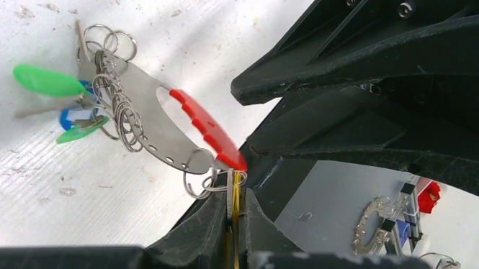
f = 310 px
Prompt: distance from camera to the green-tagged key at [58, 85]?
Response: Approx. 22.3 cm.

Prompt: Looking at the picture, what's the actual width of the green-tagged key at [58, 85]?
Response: Approx. 1.7 cm.

